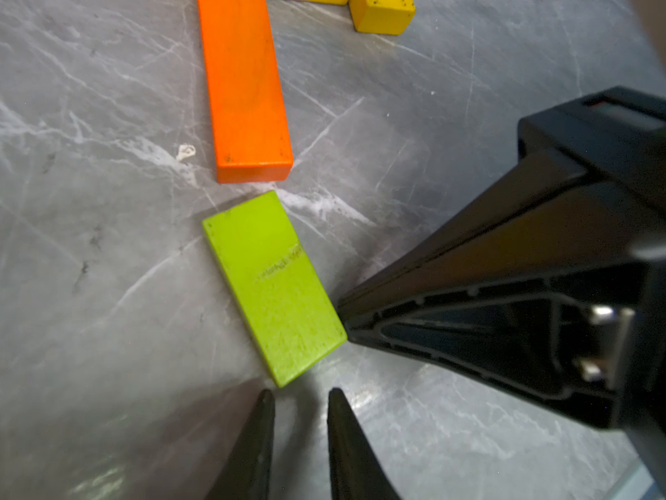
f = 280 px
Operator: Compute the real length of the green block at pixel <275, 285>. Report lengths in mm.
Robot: 58 mm
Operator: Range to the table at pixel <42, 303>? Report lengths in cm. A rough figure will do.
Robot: 9 cm
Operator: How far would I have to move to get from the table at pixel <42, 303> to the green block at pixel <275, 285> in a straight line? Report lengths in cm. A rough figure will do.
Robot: 7 cm
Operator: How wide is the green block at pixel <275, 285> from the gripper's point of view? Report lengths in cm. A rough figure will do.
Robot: 3 cm
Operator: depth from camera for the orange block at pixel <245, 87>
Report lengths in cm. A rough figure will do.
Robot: 11 cm
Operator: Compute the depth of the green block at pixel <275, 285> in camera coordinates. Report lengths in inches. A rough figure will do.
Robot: 4 in
